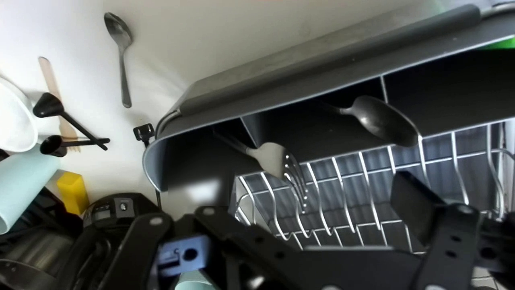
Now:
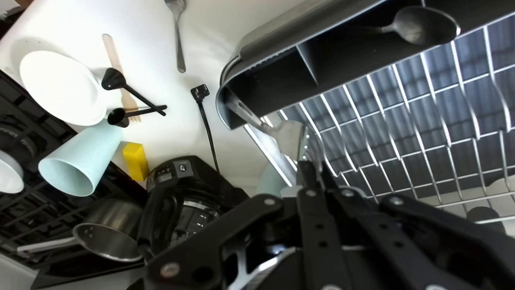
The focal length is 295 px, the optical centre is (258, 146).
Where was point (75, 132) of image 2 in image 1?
[6, 154]
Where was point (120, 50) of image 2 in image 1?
[59, 76]
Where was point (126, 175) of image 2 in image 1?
[62, 204]
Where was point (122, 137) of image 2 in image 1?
[59, 165]
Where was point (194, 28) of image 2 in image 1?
[144, 61]
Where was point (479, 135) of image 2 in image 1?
hidden
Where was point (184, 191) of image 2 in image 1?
[123, 233]
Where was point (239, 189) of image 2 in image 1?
hidden
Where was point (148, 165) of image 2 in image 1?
[88, 197]
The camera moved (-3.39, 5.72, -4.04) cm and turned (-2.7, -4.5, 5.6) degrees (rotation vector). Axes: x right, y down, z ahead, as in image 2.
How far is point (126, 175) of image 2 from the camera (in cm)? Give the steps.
In image 1: (62, 204)
Lens distortion: small
Without the rotation = (62, 204) rotated by (2.7, 4.5, -5.6) degrees = (101, 204)
Shift in y = 204 − 175 = 29 px
Pixels from centre = 204 − 146 = 58 px
Depth = (focal length × move down − pixels from centre × move ahead) ÷ shift = (295 × 5.72 − 58 × (-4.04)) ÷ 29 = (1687.4 − (-234.32)) ÷ 29 = 1921.72 ÷ 29 = 66.3 cm
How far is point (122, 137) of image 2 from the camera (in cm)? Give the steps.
In image 1: (59, 165)
Lens distortion: small
Without the rotation = (59, 165) rotated by (2.7, 4.5, -5.6) degrees = (94, 168)
Shift in y = 168 − 137 = 31 px
Pixels from centre = 168 − 146 = 22 px
Depth = (focal length × move down − pixels from centre × move ahead) ÷ shift = (295 × 5.72 − 22 × (-4.04)) ÷ 31 = (1687.4 − (-88.88)) ÷ 31 = 1776.28 ÷ 31 = 57.3 cm
